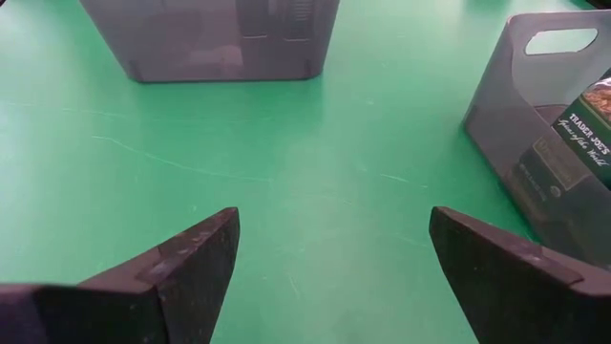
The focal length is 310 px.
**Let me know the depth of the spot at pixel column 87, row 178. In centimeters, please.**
20 cm

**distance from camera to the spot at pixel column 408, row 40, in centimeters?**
34 cm

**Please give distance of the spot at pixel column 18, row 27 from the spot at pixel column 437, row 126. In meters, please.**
0.41 m

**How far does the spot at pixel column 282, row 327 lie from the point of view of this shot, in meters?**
0.16 m

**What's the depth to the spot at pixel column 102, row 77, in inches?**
10 in

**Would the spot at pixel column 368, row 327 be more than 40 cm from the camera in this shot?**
No

